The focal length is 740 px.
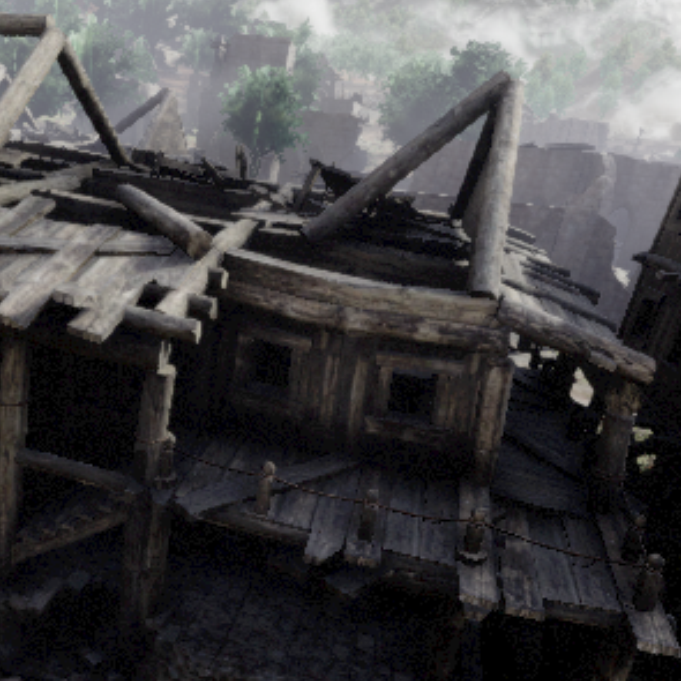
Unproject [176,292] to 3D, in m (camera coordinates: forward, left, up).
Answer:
(10.60, 2.42, 0.69)

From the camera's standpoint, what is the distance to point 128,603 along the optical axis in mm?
11144

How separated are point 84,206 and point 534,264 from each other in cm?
924

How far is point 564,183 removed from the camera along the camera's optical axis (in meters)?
51.6

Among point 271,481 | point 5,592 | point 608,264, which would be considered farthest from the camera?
point 608,264

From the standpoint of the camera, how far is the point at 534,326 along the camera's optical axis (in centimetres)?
1192

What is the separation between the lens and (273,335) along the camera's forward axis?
12307 millimetres

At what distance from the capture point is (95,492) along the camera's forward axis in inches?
452

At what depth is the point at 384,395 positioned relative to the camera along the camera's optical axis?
40.5 ft

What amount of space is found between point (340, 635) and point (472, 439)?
390 cm

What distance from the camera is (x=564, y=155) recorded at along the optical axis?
5122cm

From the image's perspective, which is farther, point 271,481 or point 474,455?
point 474,455

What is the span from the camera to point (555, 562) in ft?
37.3

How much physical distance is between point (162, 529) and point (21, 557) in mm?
2654

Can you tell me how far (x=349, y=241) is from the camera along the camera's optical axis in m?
14.7

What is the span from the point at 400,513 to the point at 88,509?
192 inches

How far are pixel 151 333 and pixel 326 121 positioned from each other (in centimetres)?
4958

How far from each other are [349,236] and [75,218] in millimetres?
5658

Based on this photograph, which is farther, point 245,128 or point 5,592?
point 245,128

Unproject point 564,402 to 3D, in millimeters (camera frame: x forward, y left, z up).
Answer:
(16950, -4653, -1434)

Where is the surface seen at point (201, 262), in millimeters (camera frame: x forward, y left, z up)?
(11662, 2241, 1215)

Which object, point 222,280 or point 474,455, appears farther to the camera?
point 474,455

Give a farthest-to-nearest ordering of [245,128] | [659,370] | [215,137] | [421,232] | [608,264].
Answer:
1. [215,137]
2. [245,128]
3. [608,264]
4. [659,370]
5. [421,232]
